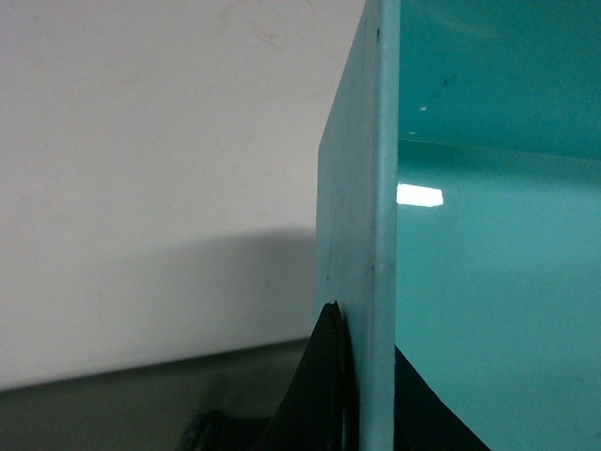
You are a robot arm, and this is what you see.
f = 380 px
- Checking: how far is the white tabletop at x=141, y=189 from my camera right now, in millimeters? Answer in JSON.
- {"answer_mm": 269}
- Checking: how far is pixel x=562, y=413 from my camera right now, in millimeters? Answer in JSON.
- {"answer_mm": 174}
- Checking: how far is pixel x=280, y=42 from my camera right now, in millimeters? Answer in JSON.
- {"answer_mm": 309}
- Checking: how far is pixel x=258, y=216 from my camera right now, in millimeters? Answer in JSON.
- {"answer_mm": 274}
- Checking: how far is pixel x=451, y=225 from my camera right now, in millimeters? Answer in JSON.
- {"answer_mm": 173}
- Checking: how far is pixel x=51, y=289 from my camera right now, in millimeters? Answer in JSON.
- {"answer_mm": 249}
